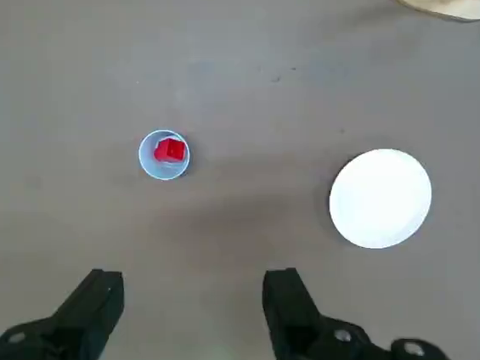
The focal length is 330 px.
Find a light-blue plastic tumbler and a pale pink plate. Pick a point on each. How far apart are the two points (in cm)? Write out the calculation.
Light-blue plastic tumbler: pixel (147, 159), depth ≈ 53.0 cm
Pale pink plate: pixel (380, 199), depth ≈ 58.9 cm
Gap in the image plane ≈ 41.2 cm
Depth gap = 58.9 − 53.0 = 5.9 cm
Total distance = √(gap in the image plane² + depth gap²) = √(41.2² + 5.9²) = 41.6 cm
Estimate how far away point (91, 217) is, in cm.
60.0
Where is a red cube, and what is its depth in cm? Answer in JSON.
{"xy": [170, 149], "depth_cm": 53.7}
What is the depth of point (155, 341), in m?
0.652
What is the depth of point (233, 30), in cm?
54.1
